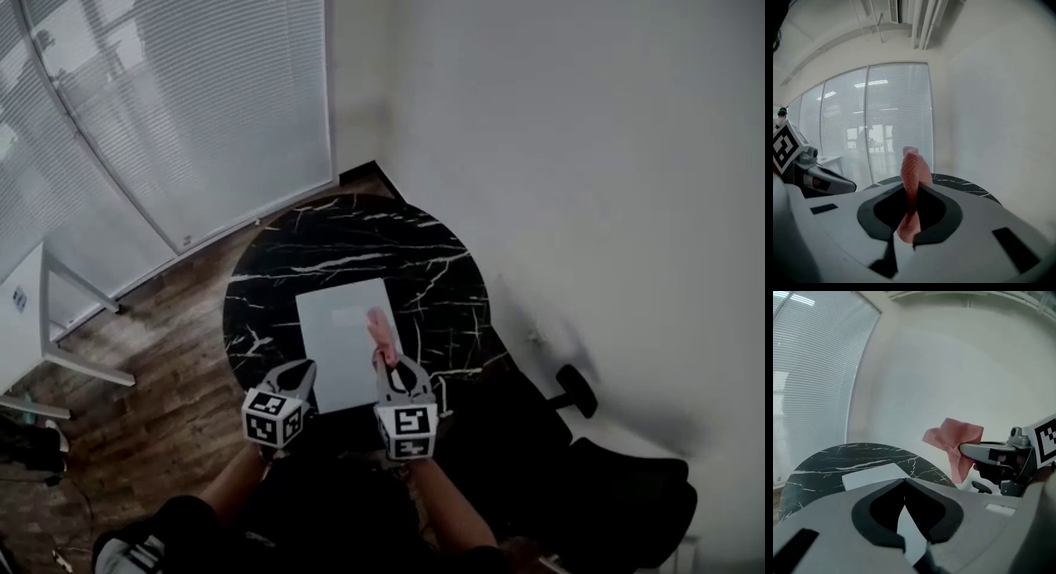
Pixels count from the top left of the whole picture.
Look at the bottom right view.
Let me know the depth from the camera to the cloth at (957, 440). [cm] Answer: 19 centimetres
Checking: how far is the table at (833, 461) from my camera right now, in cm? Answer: 34 centimetres
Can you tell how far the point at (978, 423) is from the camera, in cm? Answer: 74 centimetres
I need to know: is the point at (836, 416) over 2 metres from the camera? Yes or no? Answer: no
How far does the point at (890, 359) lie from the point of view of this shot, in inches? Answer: 39 inches
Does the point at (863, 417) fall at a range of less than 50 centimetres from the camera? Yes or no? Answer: no
